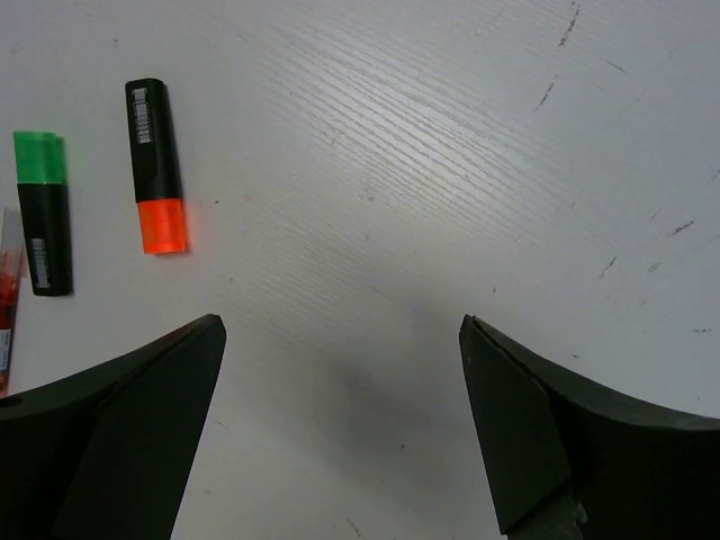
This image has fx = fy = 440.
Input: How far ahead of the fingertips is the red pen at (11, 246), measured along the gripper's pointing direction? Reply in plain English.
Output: Projected onto the approach axis, the distance from the fingertips to the red pen at (11, 246) comes to 11.7 centimetres.
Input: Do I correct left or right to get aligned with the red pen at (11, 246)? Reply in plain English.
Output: To line up with the red pen at (11, 246), the gripper must shift left.
